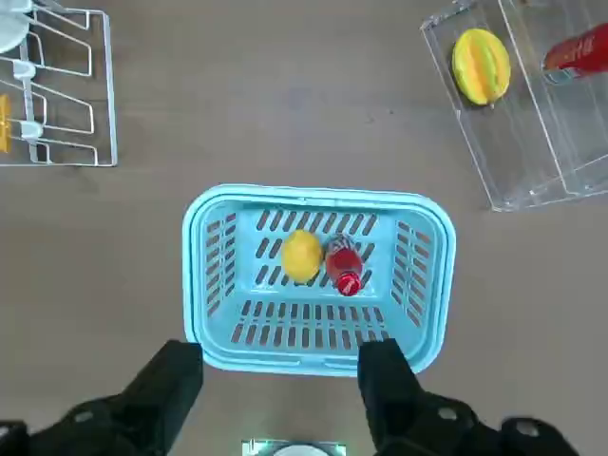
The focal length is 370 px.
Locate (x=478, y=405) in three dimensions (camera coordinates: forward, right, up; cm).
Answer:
(66.8, 31.4, -31.8)

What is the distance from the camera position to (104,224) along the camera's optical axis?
611 mm

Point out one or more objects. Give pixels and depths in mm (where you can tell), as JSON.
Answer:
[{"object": "blue basket", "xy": [313, 196], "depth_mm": 424}, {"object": "larger yellow fruit", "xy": [481, 65], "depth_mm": 499}, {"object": "clear rack", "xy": [513, 142]}, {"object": "red drink bottle", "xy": [343, 265], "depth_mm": 463}]

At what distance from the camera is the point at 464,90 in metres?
0.528

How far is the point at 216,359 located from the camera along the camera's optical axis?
1.516ft

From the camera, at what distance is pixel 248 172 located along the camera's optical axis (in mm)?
592

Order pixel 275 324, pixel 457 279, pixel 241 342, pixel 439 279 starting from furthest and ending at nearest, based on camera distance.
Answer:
pixel 457 279 → pixel 275 324 → pixel 241 342 → pixel 439 279

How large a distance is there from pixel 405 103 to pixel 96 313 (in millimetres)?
630

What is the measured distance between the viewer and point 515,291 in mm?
623

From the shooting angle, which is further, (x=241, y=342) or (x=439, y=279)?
(x=241, y=342)

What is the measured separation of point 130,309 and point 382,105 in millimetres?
544

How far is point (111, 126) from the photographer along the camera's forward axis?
581 millimetres

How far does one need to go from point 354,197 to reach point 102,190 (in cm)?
43.2

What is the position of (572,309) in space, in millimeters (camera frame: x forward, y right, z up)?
(628, 457, -133)

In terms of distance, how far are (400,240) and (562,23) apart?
0.400 metres

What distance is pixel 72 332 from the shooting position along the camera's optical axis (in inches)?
25.55

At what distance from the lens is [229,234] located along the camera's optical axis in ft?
1.825

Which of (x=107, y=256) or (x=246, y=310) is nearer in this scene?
(x=246, y=310)
